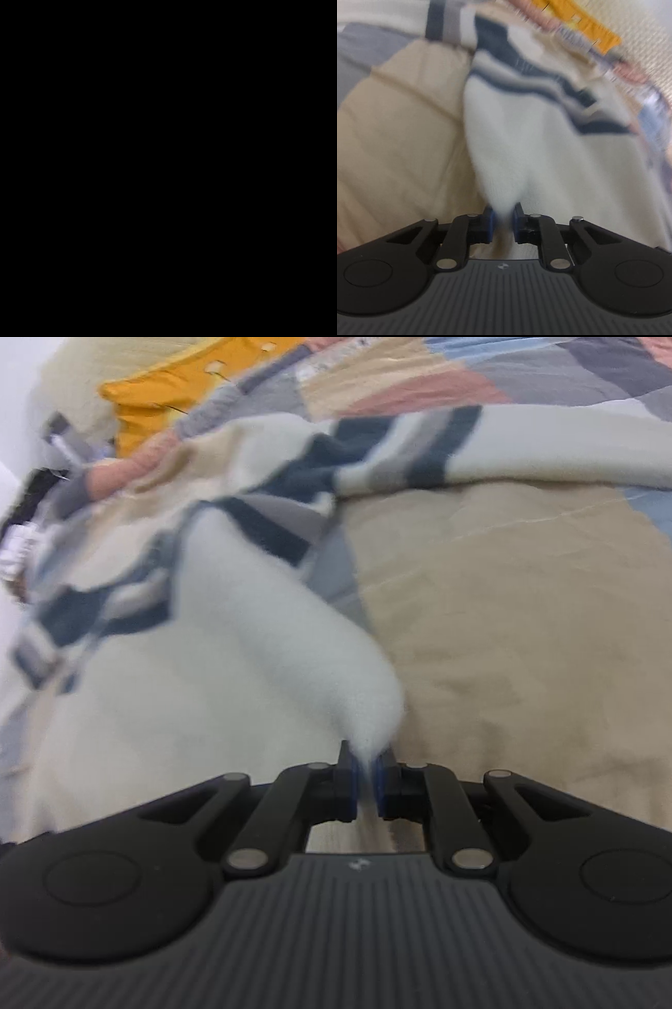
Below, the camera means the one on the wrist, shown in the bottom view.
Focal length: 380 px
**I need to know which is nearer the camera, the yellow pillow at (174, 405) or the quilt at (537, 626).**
That would be the quilt.

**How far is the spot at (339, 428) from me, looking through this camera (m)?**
About 0.368 metres from the camera.

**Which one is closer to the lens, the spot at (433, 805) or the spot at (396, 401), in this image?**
The spot at (433, 805), it seems.

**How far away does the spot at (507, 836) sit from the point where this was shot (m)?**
0.069 metres from the camera.

